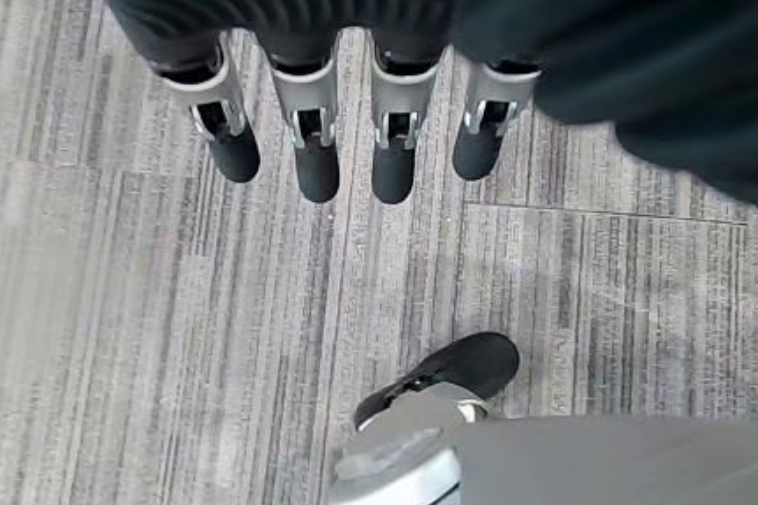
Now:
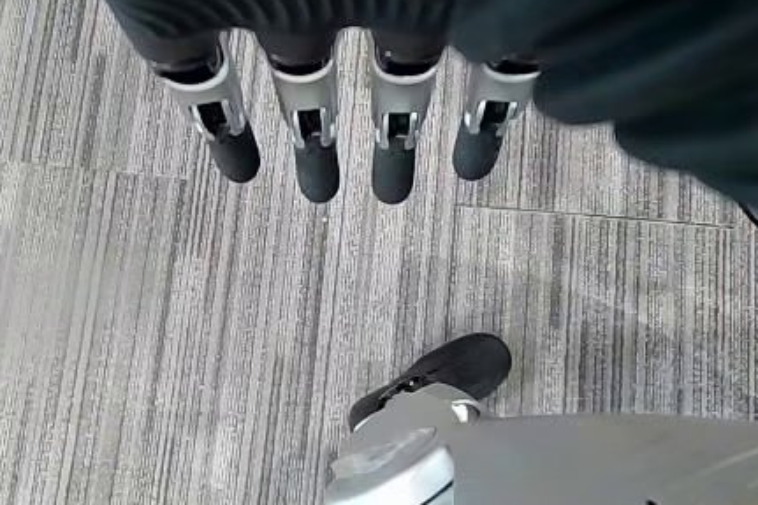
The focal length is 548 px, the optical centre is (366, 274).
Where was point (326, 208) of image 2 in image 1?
[331, 206]
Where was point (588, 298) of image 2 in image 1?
[598, 296]
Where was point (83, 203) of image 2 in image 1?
[89, 201]
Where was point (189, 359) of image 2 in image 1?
[194, 358]
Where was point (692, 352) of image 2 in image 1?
[704, 352]
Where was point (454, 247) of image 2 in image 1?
[461, 245]
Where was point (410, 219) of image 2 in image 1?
[417, 217]
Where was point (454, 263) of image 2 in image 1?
[461, 261]
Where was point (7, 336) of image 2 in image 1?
[14, 335]
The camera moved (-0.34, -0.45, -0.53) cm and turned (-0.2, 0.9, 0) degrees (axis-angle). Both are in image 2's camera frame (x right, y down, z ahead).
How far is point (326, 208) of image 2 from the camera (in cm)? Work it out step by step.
In image 1: (331, 206)
Lens distortion: small
With the camera's turn undone = (331, 206) rotated by (0.2, -0.9, 0) degrees = (322, 204)
Disparity in x = 322 − 326 = -4 px, too small to triangulate
Depth by eye ≈ 65.0 cm
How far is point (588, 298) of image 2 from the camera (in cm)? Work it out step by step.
In image 1: (598, 296)
Lens distortion: small
With the camera's turn undone = (598, 296) rotated by (0.2, -0.9, 0) degrees = (588, 294)
Disparity in y = 294 − 298 = -4 px, too small to triangulate
Depth by eye ≈ 61.7 cm
